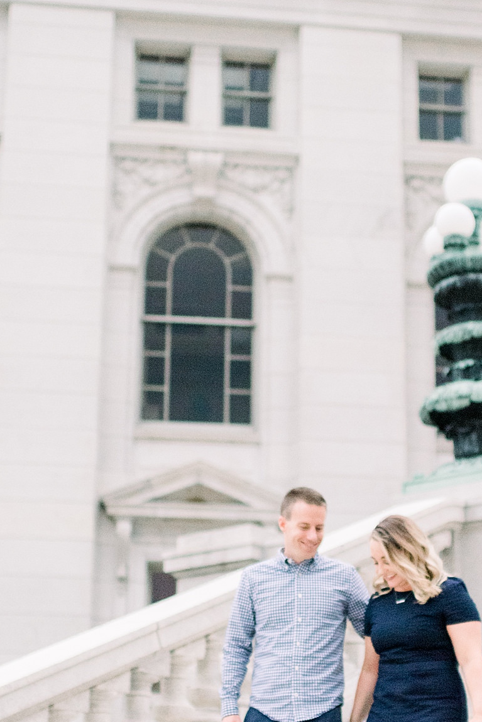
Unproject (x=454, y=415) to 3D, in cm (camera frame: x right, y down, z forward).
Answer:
(162, 41, 1098)

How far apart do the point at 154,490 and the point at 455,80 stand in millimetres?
8683

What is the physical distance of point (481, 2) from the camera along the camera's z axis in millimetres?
23268

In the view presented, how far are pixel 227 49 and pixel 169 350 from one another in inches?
198

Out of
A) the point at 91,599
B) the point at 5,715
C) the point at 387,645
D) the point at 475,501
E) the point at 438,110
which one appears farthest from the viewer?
the point at 438,110

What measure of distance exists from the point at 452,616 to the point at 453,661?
0.65 feet

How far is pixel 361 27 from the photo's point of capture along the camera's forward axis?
75.2 ft

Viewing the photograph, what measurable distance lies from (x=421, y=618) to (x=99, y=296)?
637 inches

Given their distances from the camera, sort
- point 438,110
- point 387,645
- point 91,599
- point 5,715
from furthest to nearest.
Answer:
1. point 438,110
2. point 91,599
3. point 5,715
4. point 387,645

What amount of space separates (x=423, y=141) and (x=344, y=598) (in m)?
17.9

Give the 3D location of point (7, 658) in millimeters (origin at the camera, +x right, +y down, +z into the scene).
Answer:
(-3111, 3958, 19359)

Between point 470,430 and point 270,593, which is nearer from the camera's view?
point 270,593

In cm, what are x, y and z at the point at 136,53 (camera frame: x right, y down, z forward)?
(-162, -480, 2330)

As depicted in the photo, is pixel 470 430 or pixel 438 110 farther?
pixel 438 110

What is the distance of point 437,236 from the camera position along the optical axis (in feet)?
37.4

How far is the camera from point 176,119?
23074mm

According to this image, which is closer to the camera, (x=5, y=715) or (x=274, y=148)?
(x=5, y=715)

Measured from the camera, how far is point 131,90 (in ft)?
74.5

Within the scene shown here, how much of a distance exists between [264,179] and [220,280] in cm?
168

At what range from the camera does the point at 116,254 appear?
71.5ft

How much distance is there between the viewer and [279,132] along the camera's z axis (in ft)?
74.2

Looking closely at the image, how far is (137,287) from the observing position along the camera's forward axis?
71.6ft

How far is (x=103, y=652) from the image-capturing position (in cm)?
770
